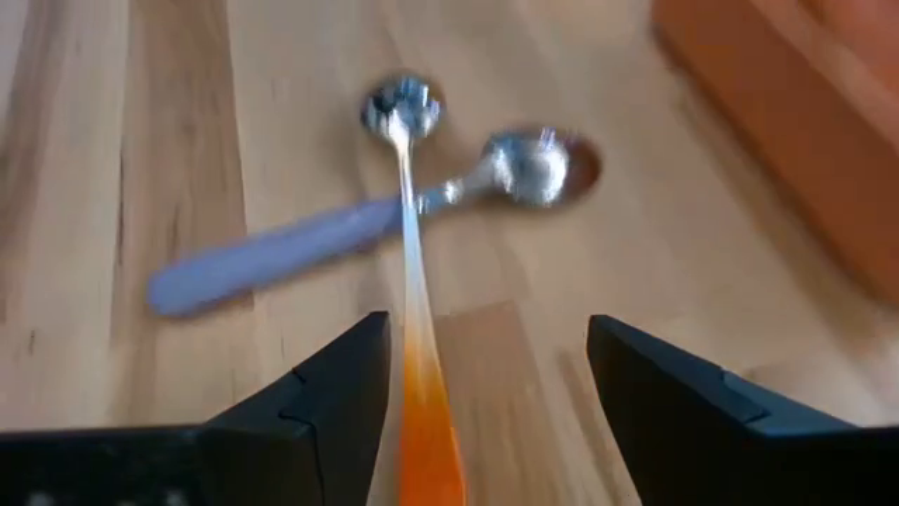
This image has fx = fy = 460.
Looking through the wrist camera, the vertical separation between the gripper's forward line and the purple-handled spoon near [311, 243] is 0.6 cm up.
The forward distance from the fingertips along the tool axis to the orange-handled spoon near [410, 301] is 3.7 cm.
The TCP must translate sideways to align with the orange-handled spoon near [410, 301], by 2.6 cm left.
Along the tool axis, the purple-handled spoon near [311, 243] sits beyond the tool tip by 4.5 cm.
